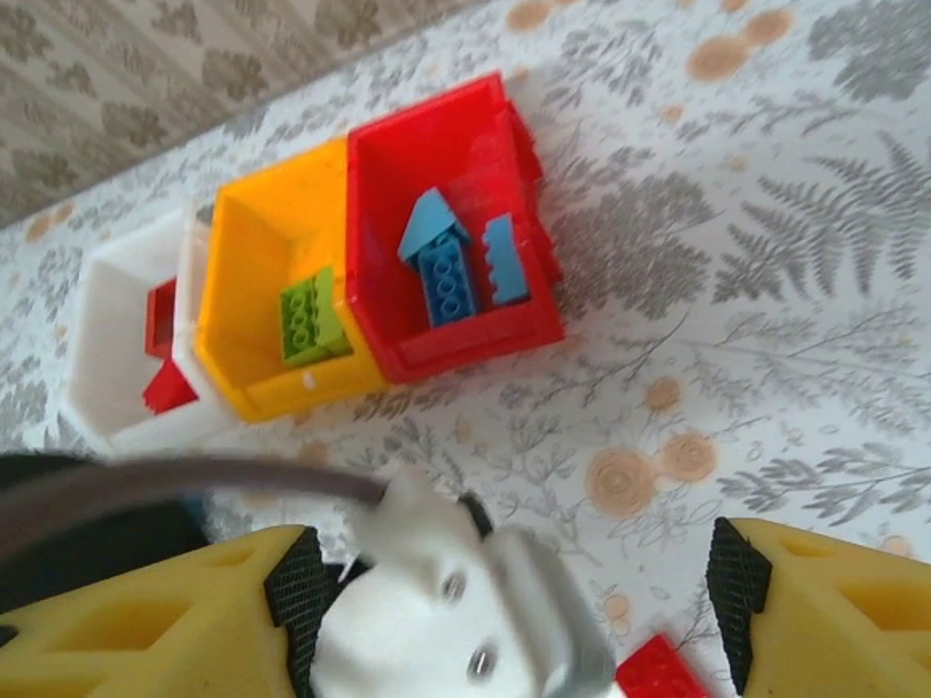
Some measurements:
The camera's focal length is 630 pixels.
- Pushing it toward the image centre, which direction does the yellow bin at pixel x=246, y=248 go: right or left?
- Right.
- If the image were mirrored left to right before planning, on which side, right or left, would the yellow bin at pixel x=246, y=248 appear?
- Right.
